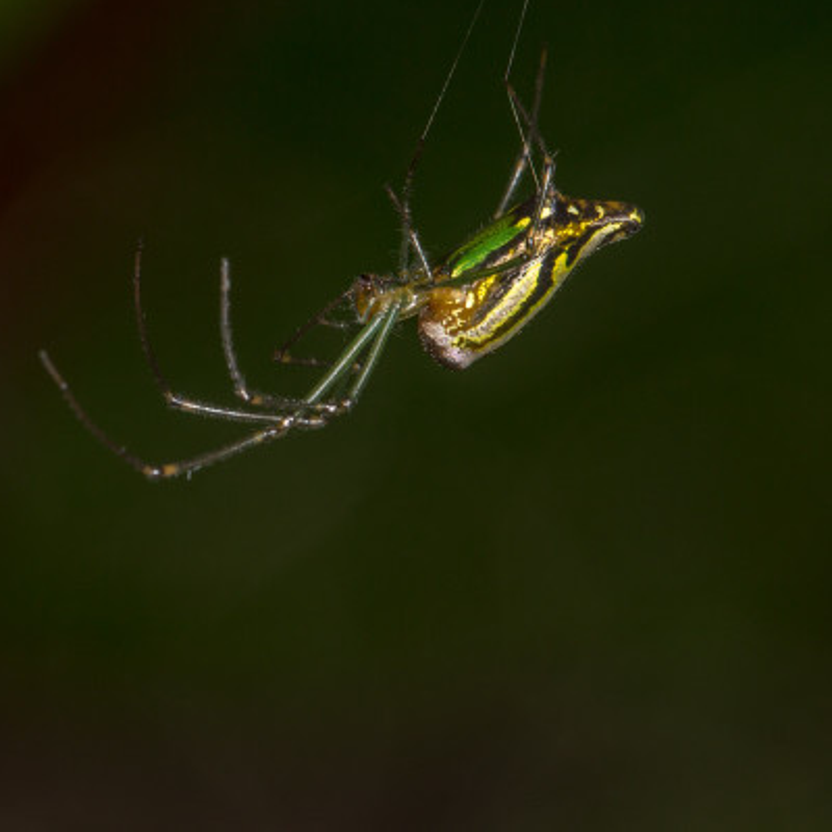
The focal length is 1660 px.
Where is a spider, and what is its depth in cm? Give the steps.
Location: (414, 288)
Edge pixels: (119, 454), (631, 204)
Span in the image = √((631 - 119)² + (454 - 204)²) = 570 px
Actual span ≈ 1.9 cm
Depth = focal length × actual span / span in the image = 1660 × 1.9 / 570 = 5.5 cm
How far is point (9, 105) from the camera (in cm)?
5.9
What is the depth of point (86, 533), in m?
0.066
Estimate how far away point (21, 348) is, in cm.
6.5
